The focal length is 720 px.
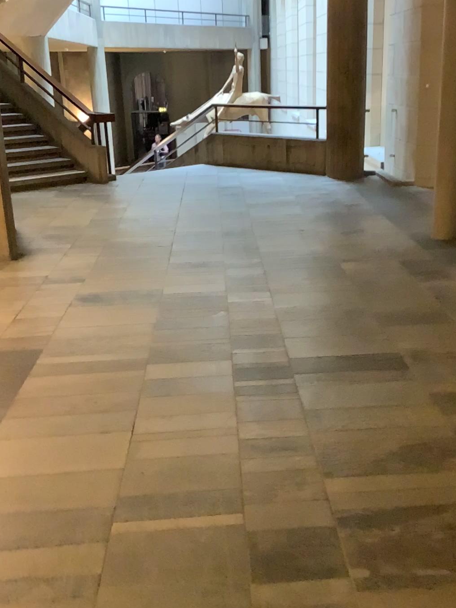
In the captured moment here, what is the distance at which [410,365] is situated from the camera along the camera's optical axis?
3695 millimetres

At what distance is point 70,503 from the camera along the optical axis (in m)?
2.64

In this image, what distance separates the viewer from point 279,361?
12.5ft

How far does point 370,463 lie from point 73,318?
2393 mm

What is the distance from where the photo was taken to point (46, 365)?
12.8 feet

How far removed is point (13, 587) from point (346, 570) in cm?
101

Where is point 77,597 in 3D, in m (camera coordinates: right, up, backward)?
(-0.44, -0.86, -2.17)

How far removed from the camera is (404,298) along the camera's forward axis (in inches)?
183

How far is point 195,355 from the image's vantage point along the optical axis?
3939mm

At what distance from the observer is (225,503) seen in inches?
102

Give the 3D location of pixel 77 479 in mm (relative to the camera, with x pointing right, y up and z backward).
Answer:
(-572, -669, -2792)

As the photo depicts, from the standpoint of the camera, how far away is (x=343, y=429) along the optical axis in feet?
10.1

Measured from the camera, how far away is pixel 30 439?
10.2 ft

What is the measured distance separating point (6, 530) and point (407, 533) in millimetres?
1350

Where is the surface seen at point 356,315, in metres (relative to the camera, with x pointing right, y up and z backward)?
(0.80, -0.07, -4.42)

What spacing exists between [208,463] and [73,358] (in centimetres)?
137
